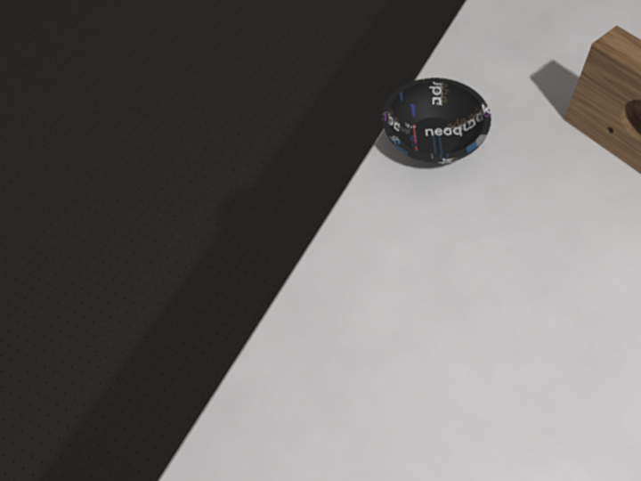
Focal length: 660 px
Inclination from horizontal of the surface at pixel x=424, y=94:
58°
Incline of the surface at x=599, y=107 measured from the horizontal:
90°
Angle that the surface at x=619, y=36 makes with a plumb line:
90°
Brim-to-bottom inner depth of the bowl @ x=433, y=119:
2.4 centimetres
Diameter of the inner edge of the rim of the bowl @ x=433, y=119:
7.7 centimetres
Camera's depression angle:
58°
